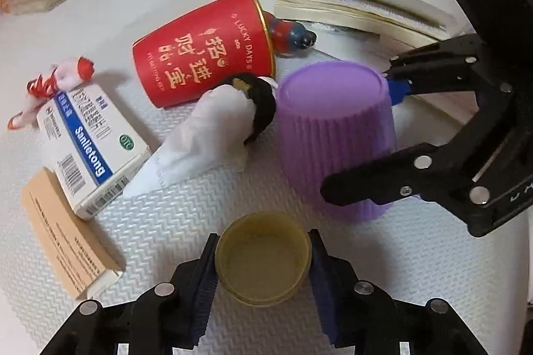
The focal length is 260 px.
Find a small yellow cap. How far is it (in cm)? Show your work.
Location: (262, 258)
Edges: (230, 224), (297, 291)
Size in pixels = sqrt((297 - 230)^2 + (291 - 224)^2) = 95 px
Physical size ≈ 3.9 cm
Distance from the camera = focal length * physical size / size in pixels = 260 * 3.9 / 95 = 10.7 cm
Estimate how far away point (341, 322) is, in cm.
6.6
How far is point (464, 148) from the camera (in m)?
0.07
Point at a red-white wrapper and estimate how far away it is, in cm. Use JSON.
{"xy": [56, 84], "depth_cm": 13.9}
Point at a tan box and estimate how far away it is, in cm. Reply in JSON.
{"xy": [67, 248], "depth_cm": 10.3}
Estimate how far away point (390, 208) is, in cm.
14.4
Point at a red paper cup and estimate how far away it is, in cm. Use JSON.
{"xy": [206, 57], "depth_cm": 13.1}
